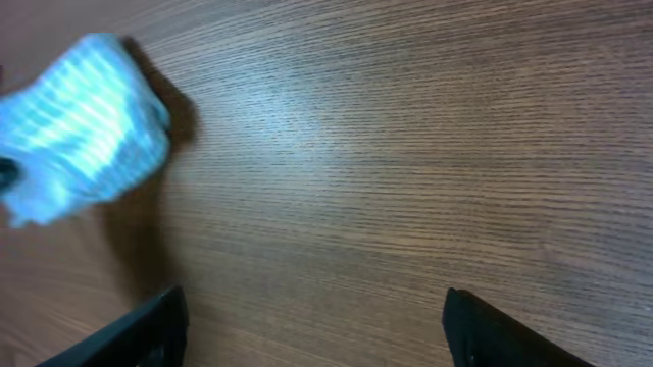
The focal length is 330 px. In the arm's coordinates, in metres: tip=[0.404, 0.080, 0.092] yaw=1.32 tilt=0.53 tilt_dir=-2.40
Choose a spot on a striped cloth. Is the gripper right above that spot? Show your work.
Striped cloth: pixel (85, 121)
Where the gripper would land: (404, 220)
Offset right in the image ~ -0.236 m
Offset up in the image ~ 0.056 m
Image right, in the arm's axes = (cos(yaw), sin(yaw)) = (cos(1.32), sin(1.32)) = (0.248, 0.969)
Image up, in the arm's axes = (-sin(yaw), cos(yaw)) = (-0.969, 0.248)
Move = offset right * image right + offset up * image up = -0.236 * (0.248, 0.969) + 0.056 * (-0.969, 0.248) = (-0.113, -0.215) m
New position = tip + move = (0.404, 0.080) + (-0.113, -0.215) = (0.291, -0.135) m
Distance to move = sqrt((-0.113)**2 + (-0.215)**2) = 0.243 m
Lined up (within 0.02 m)? 0.243 >= 0.02, so no
